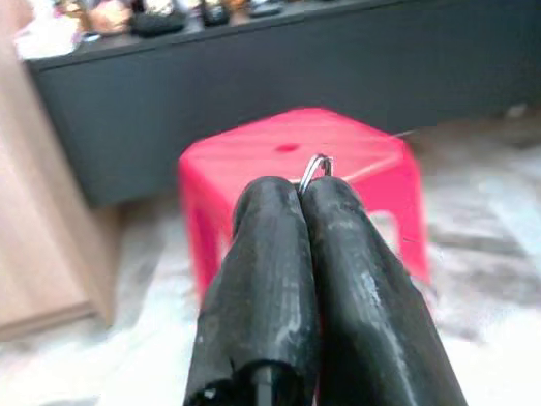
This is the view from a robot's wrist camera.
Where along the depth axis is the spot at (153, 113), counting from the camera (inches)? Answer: 36.3 inches from the camera.
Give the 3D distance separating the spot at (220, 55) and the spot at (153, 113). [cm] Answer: 19.5 centimetres or so.
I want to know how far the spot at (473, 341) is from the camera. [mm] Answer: It's roughly 821 millimetres from the lens.
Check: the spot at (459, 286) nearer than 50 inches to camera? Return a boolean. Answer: true
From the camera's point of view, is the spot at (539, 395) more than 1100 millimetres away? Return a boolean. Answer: false
